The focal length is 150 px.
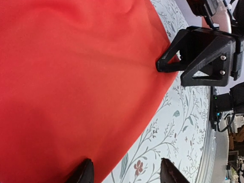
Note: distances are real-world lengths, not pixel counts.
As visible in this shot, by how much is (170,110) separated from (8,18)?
213 millimetres

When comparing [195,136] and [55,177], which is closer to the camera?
[55,177]

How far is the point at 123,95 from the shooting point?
13.1cm

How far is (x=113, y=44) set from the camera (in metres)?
0.136

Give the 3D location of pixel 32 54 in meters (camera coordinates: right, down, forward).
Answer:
(-0.056, -0.023, 0.076)

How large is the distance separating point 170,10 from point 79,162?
0.409m

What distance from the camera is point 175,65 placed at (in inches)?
7.80

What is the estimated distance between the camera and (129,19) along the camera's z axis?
162 mm

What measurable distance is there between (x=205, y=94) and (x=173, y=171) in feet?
1.251

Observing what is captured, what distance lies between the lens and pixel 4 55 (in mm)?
63

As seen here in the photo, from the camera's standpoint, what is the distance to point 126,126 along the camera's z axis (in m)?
0.128

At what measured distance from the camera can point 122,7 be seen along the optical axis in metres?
0.158

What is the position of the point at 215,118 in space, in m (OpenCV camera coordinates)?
(0.292, 0.086, 0.387)

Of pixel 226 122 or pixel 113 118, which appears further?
pixel 226 122

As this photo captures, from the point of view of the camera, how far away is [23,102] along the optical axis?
7.0 cm

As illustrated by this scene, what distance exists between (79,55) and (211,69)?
0.547 feet

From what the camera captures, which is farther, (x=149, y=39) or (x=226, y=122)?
(x=226, y=122)
